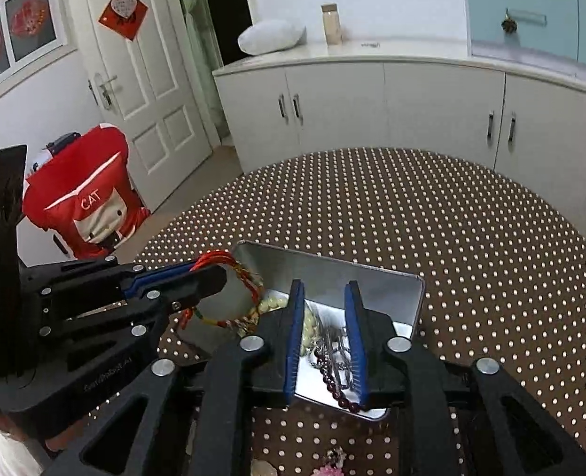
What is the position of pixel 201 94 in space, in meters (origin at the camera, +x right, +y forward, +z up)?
(-0.747, 2.019, 1.110)

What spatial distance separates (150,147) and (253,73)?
42.68 inches

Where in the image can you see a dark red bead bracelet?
(339, 395)

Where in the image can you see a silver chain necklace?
(334,346)

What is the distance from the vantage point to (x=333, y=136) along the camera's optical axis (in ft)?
3.322

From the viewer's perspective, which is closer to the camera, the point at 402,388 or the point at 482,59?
the point at 402,388

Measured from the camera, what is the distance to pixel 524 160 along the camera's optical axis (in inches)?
25.65

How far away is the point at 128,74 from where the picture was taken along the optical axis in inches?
54.79

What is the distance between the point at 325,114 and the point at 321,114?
0.056 feet

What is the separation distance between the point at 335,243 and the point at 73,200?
912mm

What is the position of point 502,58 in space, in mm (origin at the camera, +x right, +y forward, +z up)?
(611, 568, 531)

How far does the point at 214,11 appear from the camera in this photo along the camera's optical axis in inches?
69.16

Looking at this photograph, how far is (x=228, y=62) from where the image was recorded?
6.907 ft

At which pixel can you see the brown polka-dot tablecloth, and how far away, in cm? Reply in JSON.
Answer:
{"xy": [464, 240], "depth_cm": 25.2}

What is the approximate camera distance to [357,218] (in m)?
0.313

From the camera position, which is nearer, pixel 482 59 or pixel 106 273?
pixel 106 273

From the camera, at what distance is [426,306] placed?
21.6 cm

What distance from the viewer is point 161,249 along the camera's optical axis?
35.1cm

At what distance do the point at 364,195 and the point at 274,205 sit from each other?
11.1cm

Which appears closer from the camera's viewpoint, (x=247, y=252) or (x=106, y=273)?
(x=106, y=273)
